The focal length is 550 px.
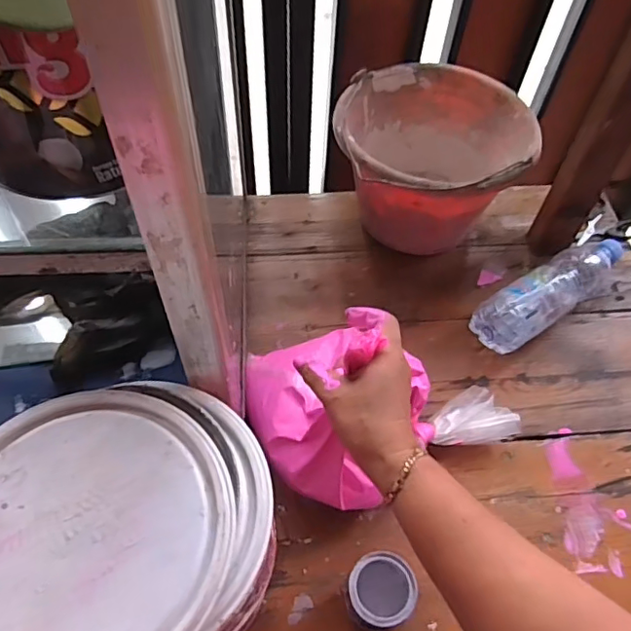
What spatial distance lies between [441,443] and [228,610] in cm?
31.5

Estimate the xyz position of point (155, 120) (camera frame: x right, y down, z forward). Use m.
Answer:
(-0.067, -0.081, 0.230)

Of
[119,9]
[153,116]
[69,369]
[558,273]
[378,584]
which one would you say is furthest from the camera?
[558,273]

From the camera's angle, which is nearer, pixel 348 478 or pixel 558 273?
pixel 348 478

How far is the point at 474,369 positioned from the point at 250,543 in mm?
391

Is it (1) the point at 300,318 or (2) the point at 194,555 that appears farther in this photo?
(1) the point at 300,318

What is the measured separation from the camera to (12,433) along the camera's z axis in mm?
359

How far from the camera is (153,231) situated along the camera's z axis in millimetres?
279

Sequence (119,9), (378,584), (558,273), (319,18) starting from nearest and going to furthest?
1. (119,9)
2. (378,584)
3. (558,273)
4. (319,18)

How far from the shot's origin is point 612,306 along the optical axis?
71.5cm

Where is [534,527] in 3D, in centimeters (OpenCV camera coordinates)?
(21.9, 21.2, 55.2)

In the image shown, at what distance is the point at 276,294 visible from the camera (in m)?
0.714

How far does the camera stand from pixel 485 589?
0.353 m

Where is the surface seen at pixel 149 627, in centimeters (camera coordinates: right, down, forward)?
(-9.2, 17.2, 30.4)

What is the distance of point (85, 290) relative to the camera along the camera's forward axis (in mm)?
595

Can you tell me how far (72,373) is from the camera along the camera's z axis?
561 mm

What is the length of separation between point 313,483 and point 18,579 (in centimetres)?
25.8

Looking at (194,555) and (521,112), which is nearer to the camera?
(194,555)

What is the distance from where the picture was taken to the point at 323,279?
0.713m

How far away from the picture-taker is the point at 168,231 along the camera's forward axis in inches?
11.05

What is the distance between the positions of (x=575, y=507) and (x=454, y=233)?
13.73 inches

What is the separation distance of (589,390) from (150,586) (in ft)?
1.721

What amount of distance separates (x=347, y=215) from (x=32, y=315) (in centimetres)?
42.5
